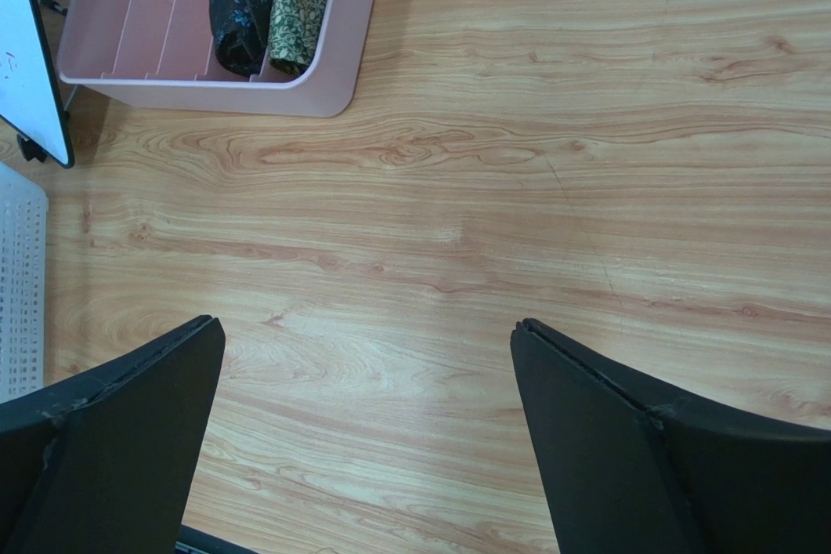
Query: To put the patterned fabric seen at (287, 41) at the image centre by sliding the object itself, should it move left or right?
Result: Right
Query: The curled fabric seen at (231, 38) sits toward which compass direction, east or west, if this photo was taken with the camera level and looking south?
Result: East
